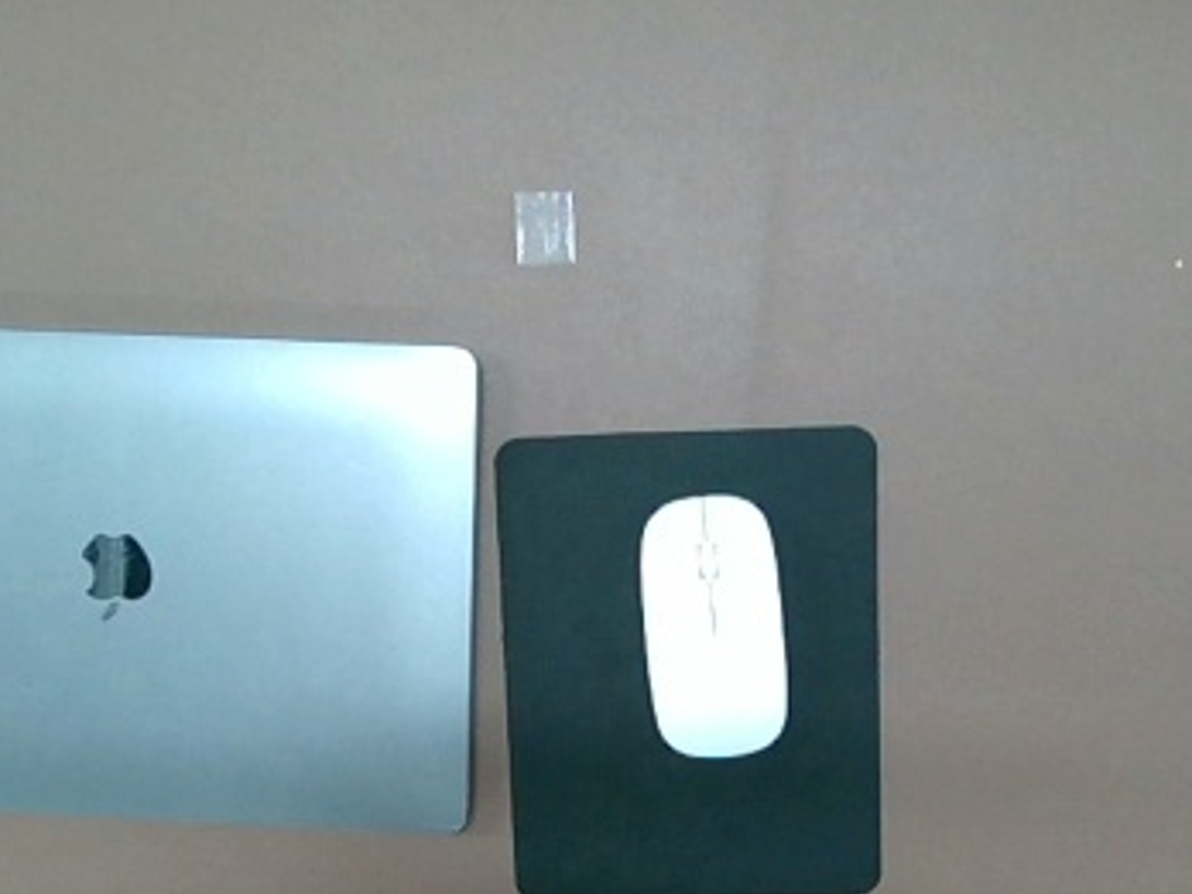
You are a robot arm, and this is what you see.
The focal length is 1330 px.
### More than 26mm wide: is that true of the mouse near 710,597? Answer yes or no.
yes

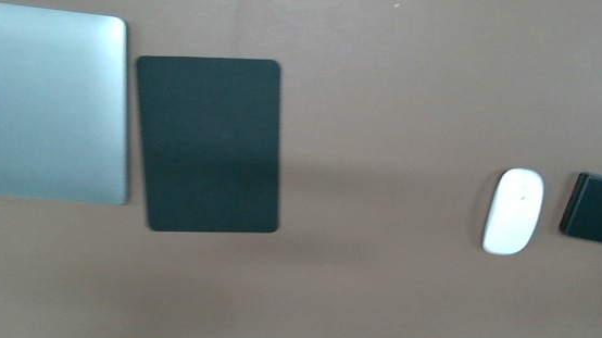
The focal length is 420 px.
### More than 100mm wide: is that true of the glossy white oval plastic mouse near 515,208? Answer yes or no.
no

